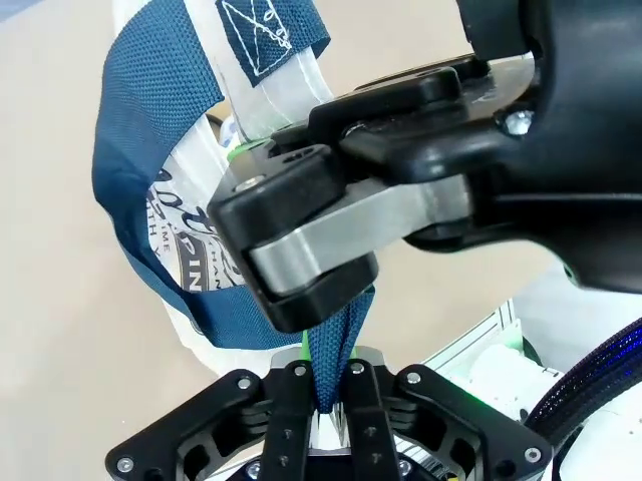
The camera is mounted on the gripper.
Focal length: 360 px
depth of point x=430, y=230 approx. 0.069 metres
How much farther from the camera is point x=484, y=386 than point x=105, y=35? approx. 0.353 metres
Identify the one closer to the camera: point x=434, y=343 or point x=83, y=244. point x=83, y=244
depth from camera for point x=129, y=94 approx. 0.089 metres
